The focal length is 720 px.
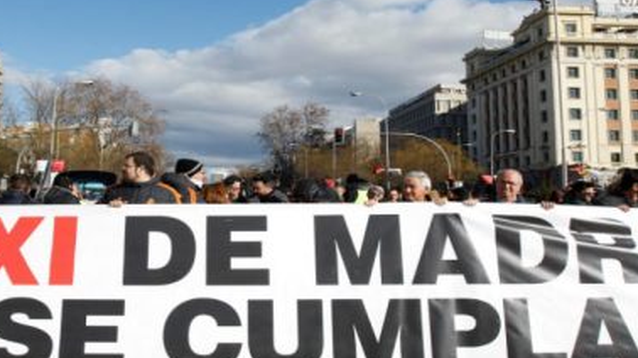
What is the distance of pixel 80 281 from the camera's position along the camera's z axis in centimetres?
519

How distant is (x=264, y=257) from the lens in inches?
212

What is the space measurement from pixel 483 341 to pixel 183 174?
351cm

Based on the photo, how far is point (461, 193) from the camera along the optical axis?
1249 cm

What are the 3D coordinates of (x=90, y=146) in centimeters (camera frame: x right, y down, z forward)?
(-1843, -261, 5603)

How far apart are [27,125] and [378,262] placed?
5296 centimetres

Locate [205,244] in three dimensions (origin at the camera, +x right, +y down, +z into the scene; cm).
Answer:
(-86, 49, 539)

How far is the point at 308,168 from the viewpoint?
68.1 metres

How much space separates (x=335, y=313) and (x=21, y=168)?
1949 inches

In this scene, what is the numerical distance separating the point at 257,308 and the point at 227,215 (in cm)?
75

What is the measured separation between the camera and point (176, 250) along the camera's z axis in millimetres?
5356

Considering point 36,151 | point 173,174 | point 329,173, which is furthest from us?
point 329,173

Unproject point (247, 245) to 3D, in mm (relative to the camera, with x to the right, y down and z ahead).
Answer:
(-546, 504, 5423)

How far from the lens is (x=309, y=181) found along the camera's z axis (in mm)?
10872

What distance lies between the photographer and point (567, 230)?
5723mm

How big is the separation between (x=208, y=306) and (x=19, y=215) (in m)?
1.67

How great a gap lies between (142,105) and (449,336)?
6343cm

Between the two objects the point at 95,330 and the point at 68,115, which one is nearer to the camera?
the point at 95,330

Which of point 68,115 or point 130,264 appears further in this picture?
point 68,115

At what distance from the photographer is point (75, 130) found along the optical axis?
56.3m

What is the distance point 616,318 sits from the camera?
18.1ft

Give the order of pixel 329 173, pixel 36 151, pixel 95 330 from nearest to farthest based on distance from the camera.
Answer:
pixel 95 330, pixel 36 151, pixel 329 173

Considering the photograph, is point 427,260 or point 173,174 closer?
point 427,260
